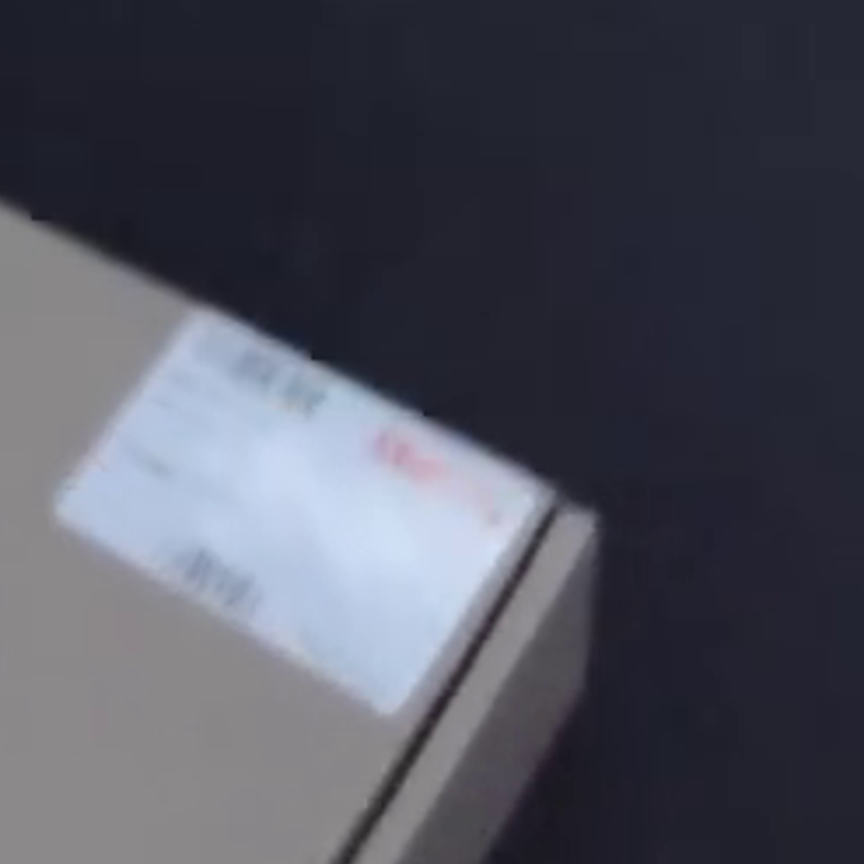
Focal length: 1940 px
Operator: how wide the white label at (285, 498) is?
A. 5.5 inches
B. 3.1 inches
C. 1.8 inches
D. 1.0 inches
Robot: C
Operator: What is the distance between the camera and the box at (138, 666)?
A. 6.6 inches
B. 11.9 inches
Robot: B
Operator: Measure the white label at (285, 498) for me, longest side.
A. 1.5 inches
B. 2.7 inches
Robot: B
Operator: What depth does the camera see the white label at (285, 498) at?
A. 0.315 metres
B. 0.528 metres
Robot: A
